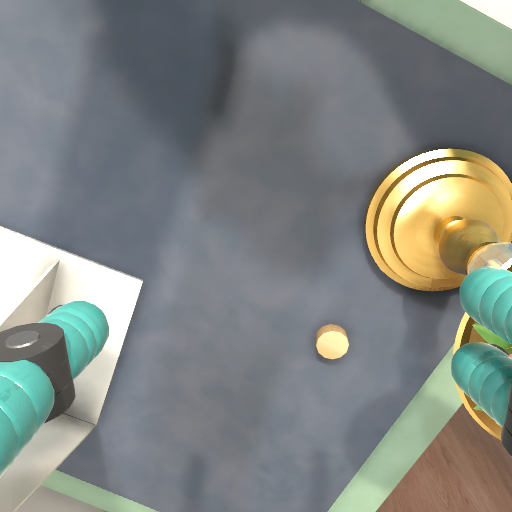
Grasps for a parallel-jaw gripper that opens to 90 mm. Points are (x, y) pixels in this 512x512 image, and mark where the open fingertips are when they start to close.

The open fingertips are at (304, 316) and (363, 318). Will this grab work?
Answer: No

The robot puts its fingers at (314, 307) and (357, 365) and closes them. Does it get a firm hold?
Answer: Yes

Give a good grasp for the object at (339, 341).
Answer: [[305, 343], [358, 334]]

